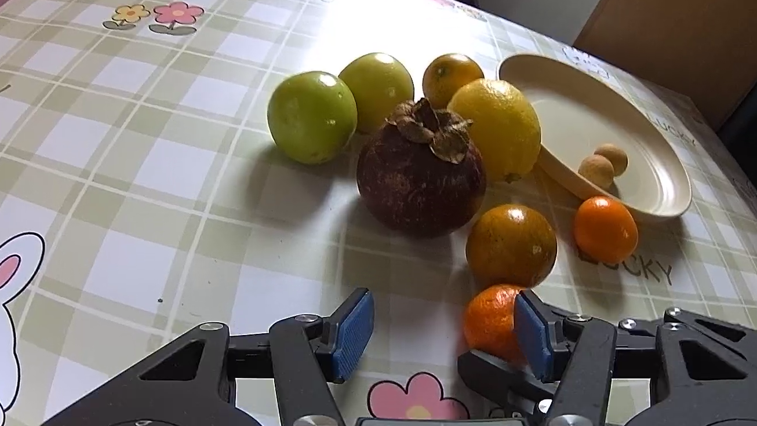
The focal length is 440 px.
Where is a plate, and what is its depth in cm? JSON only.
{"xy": [582, 114], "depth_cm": 38.9}
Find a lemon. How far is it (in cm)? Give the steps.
Pixel: (504, 130)
Edges: (475, 80), (527, 173)
Apparent size = √((527 − 475)² + (173 − 80)²) = 107 px
Physical size ≈ 6.2 cm
Distance from the camera = focal length × physical size / apparent size = 440 × 6.2 / 107 = 25.5 cm
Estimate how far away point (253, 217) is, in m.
0.185
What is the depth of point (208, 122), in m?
0.211
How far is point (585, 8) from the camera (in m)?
1.257
